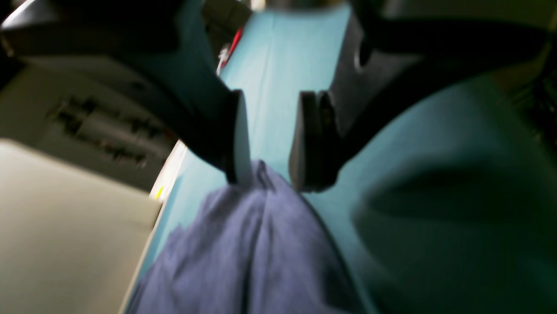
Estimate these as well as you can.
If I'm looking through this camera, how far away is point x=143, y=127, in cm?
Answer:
174.5cm.
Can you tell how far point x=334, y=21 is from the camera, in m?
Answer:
0.228m.
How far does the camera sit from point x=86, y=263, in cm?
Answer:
58.2cm.
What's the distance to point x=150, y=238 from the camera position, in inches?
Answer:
26.6in.
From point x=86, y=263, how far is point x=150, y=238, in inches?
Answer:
5.5in.
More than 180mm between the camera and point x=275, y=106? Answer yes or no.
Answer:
Yes.
